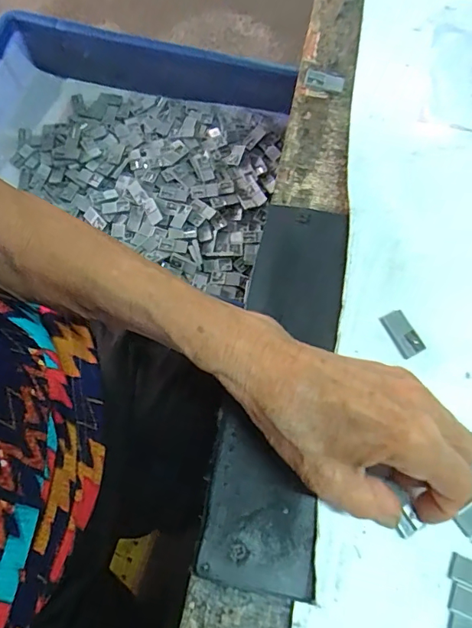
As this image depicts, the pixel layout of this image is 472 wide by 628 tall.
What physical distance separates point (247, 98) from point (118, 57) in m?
0.162

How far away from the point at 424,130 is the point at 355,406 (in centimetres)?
23.0

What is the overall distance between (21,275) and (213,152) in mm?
317

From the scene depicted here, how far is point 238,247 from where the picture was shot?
0.476 meters

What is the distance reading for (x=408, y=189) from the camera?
1.031ft

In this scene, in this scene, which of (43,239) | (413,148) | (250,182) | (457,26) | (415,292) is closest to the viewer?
(43,239)

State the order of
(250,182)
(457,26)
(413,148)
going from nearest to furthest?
(413,148), (457,26), (250,182)

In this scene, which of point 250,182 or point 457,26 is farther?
point 250,182

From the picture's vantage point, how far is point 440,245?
0.302 metres

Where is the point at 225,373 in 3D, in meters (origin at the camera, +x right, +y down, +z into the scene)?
(-0.005, 0.027, 0.211)

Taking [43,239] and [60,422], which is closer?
[43,239]

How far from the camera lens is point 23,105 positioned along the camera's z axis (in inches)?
21.97

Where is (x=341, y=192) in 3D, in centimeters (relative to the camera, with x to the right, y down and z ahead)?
(6.9, -7.9, 31.0)

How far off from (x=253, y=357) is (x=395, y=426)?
6.5 cm

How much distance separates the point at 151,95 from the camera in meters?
0.562

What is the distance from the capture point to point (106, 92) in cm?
56.8

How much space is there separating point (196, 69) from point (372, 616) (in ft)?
1.687

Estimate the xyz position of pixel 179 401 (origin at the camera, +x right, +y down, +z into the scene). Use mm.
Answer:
(-39, 61, 326)

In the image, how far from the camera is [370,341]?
0.886 ft

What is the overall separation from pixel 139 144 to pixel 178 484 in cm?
37.5

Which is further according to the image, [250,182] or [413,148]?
[250,182]

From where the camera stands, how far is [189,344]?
0.221 meters

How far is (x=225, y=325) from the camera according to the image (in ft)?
0.725
